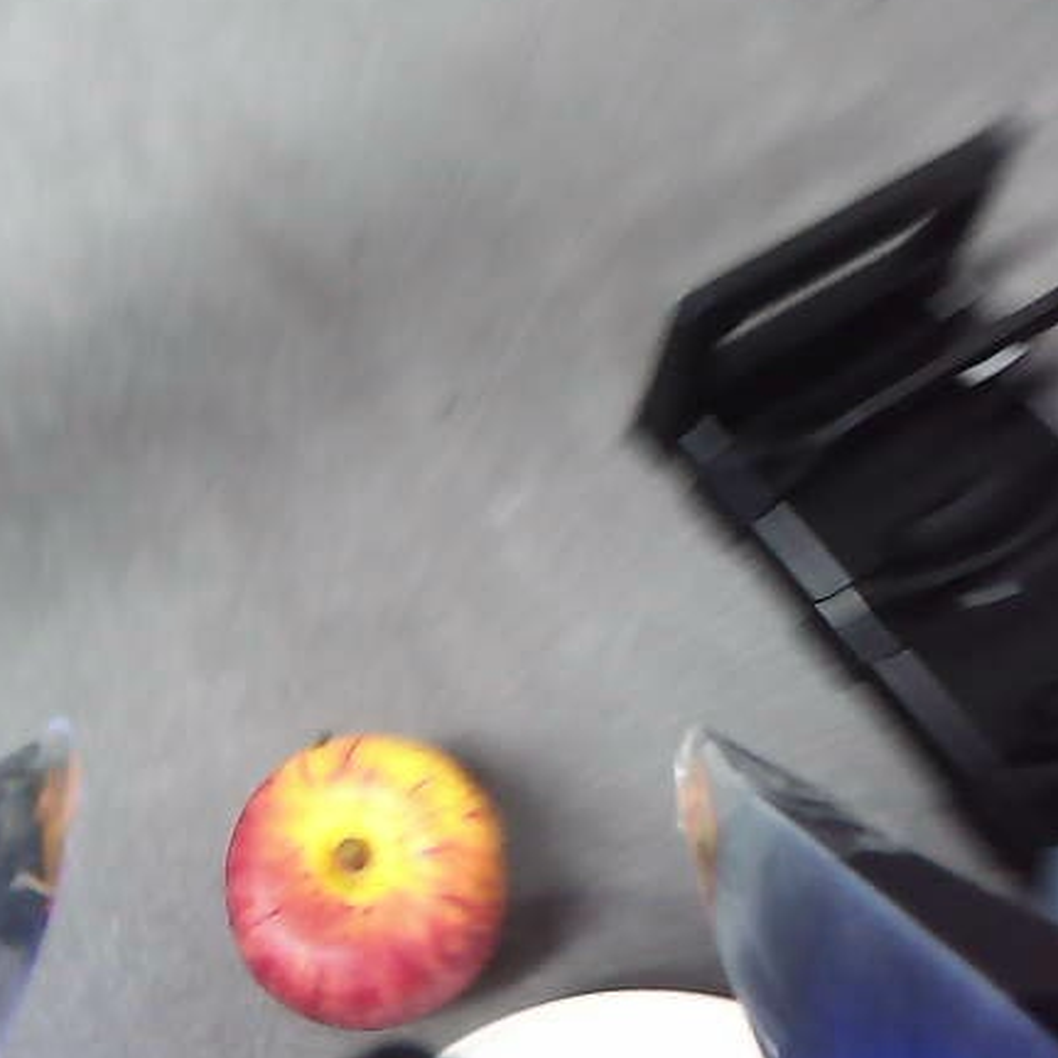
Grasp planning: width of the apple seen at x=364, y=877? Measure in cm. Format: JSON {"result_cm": 6.6}
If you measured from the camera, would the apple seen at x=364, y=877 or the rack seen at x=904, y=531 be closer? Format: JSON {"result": "apple"}
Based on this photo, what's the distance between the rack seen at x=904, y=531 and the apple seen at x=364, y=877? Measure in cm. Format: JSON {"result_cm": 19.3}
